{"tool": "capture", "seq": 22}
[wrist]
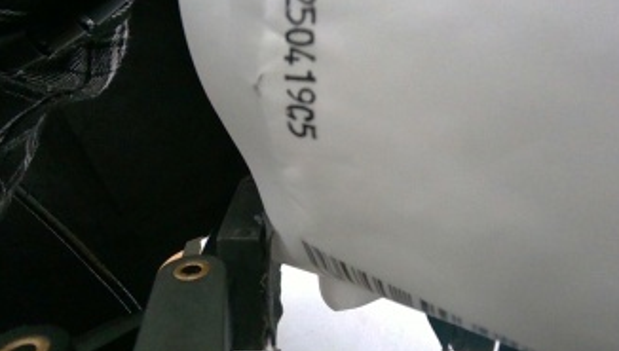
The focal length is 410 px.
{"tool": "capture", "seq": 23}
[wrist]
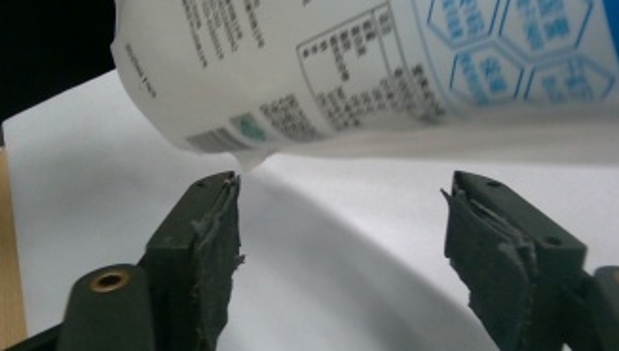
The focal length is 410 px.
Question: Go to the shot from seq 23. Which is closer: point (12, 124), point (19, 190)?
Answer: point (19, 190)

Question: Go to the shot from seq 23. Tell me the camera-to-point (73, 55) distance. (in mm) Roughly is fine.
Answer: 874

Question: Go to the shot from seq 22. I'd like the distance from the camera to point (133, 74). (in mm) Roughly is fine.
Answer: 902

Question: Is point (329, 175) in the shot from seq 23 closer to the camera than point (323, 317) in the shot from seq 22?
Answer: yes

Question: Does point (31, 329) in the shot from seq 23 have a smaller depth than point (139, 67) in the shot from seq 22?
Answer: yes

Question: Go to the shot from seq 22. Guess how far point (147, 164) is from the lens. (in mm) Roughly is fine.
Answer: 966

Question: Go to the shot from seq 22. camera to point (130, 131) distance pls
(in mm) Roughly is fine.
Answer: 937

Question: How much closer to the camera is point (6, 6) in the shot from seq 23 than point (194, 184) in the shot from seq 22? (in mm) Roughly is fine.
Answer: 233

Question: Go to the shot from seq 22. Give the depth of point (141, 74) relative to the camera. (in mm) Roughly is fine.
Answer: 906

